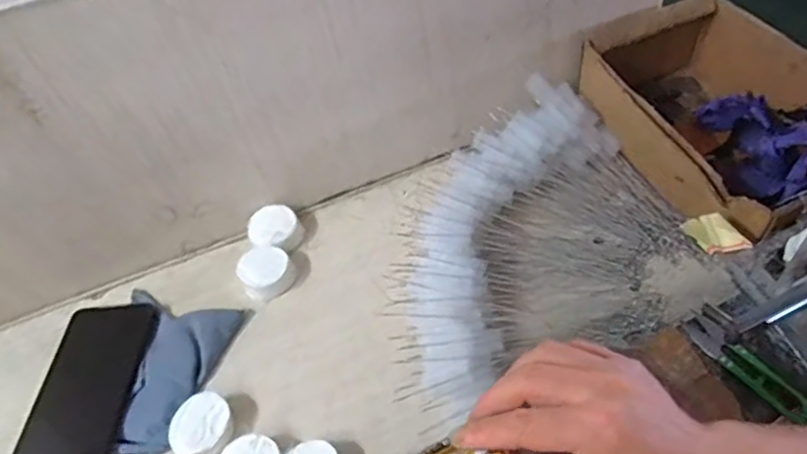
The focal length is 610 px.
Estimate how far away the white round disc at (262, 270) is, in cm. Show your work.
Edges: (242, 285), (290, 258)
Physical span ≈ 5.2 cm
Span in pixels = sqrt((290 - 242)^2 + (285 - 258)^2) = 55 px
Distance from the camera = focal length * physical span / span in pixels = 610 * 5.2 / 55 = 57.7 cm
